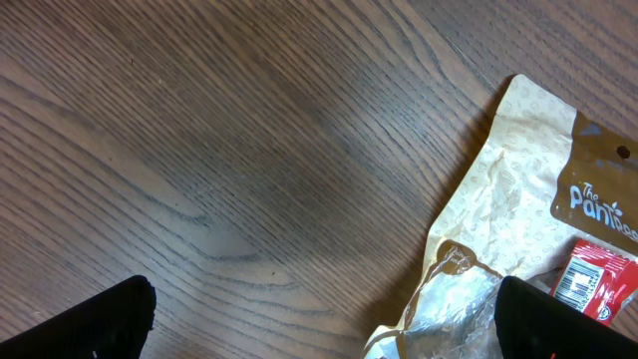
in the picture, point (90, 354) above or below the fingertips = below
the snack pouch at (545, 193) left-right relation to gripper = right
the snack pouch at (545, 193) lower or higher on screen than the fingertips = higher
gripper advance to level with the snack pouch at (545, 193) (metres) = 0.077
